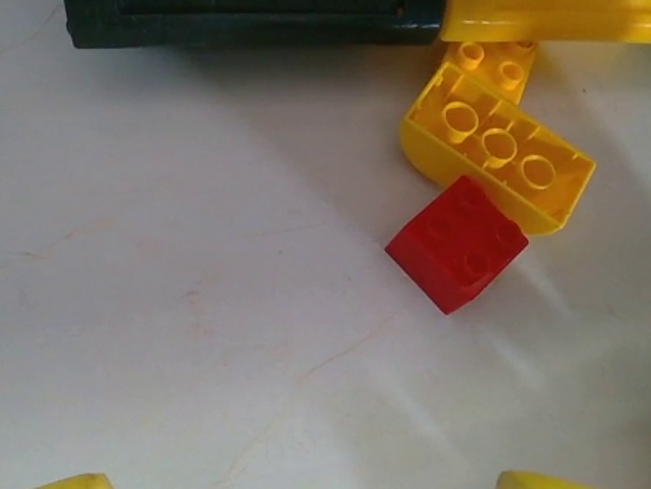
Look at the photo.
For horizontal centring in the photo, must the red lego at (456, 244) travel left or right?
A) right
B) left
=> B
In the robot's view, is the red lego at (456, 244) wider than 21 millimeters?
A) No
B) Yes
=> B
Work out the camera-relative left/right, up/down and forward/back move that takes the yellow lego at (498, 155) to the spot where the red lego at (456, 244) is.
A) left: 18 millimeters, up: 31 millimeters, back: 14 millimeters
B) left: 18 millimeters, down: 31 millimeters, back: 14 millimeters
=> B
